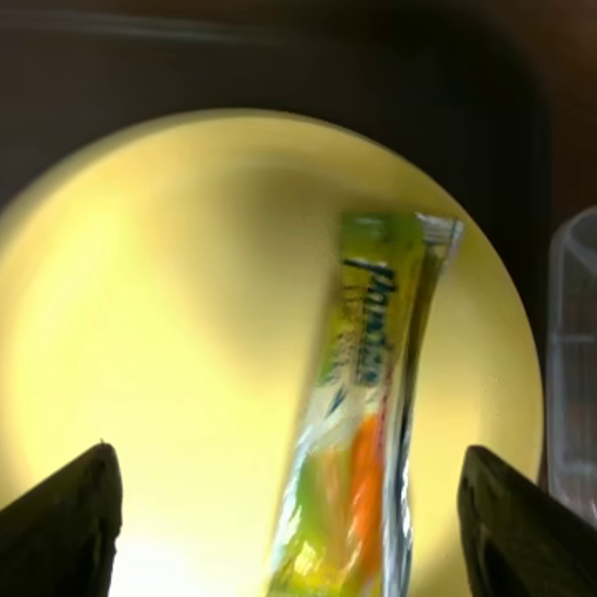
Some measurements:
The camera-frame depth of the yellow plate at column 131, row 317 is 17.8 centimetres.
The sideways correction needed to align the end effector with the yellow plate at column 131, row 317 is 5.0 centimetres left.
